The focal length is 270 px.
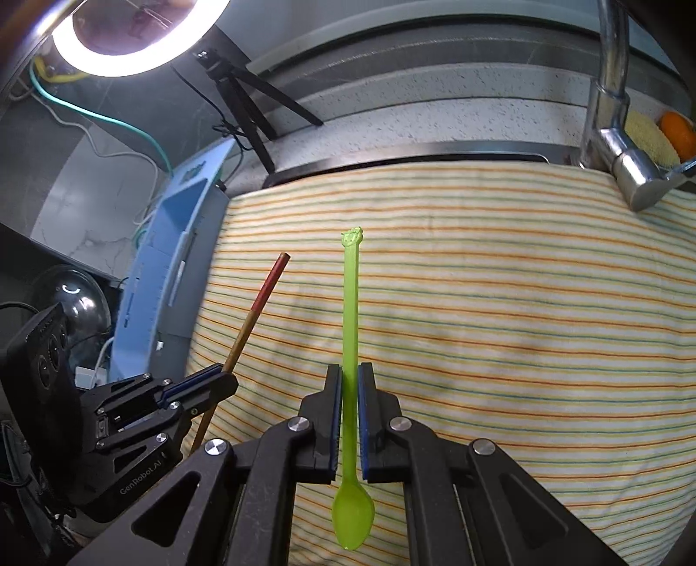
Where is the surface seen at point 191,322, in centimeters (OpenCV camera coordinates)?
(-17.4, 2.2, 25.9)

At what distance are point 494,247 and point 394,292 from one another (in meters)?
0.07

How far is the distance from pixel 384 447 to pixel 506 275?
122 millimetres

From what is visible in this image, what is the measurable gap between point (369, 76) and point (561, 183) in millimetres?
257

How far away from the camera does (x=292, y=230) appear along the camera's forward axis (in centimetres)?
22.7

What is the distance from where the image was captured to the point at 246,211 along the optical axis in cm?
26.8

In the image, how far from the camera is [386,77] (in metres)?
0.24

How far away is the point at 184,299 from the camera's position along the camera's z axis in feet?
0.81

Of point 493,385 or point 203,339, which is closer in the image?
point 493,385

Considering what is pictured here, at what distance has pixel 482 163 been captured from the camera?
6.46 inches

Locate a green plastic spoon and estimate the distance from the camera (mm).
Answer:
(350,304), 127 mm

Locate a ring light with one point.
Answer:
[130,39]

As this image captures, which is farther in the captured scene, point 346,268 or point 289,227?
point 289,227

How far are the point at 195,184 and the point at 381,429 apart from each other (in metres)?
0.34

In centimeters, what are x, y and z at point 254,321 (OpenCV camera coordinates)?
(-6.5, 1.3, 17.5)

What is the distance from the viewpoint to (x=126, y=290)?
298mm

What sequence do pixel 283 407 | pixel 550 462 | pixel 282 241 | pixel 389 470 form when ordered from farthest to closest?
pixel 282 241
pixel 283 407
pixel 550 462
pixel 389 470

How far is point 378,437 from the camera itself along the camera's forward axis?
0.07 meters

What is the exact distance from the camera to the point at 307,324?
192mm
